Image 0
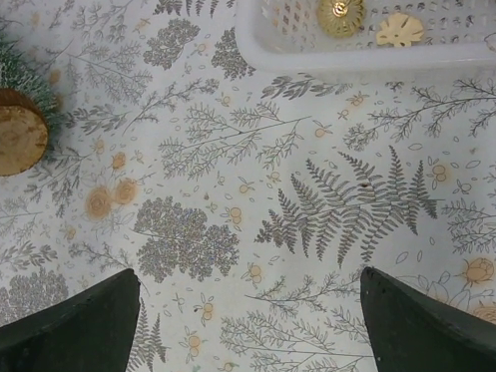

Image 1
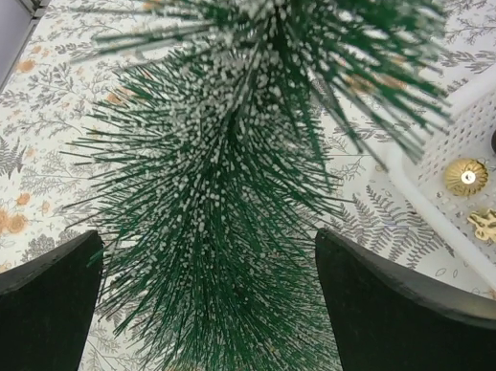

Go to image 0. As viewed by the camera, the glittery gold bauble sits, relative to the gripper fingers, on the right.
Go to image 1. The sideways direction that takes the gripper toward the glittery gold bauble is right.
